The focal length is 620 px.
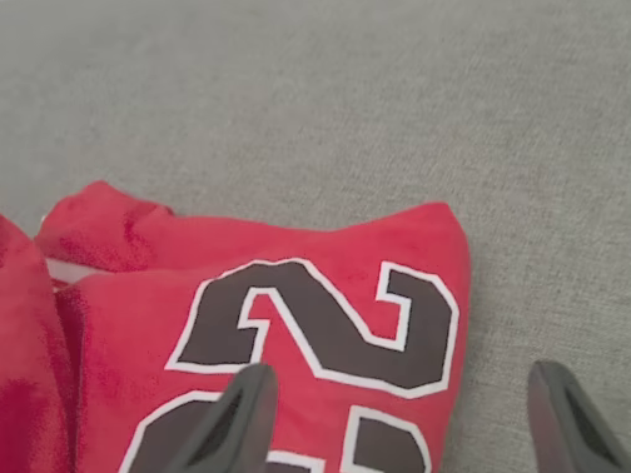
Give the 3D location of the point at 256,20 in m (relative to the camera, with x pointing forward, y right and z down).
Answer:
(0.405, -0.036, -0.135)

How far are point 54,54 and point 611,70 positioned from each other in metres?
0.382

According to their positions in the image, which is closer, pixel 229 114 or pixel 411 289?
pixel 411 289

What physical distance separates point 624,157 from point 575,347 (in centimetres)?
8.6

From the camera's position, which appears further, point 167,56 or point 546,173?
point 167,56

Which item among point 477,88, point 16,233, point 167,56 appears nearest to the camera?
point 16,233

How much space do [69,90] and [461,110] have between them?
26.7cm

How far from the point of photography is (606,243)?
208 millimetres

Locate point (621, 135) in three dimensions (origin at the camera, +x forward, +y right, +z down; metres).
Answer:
(0.238, 0.122, -0.040)

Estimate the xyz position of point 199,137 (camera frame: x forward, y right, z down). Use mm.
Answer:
(330, -58, -50)

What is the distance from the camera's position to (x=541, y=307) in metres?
0.201

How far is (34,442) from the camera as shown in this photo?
0.166 m

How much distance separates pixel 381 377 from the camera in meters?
0.160

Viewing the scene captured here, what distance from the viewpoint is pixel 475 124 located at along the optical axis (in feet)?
0.877

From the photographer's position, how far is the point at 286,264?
19.3cm

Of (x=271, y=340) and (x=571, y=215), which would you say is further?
(x=571, y=215)

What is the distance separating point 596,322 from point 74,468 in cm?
16.0

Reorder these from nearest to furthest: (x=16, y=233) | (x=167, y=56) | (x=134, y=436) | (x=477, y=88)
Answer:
(x=134, y=436), (x=16, y=233), (x=477, y=88), (x=167, y=56)

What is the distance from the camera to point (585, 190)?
0.225 meters

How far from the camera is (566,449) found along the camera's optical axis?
8.2 cm

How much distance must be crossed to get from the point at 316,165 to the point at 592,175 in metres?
0.119

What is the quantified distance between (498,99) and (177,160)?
0.160 m

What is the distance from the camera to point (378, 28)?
35.0 cm
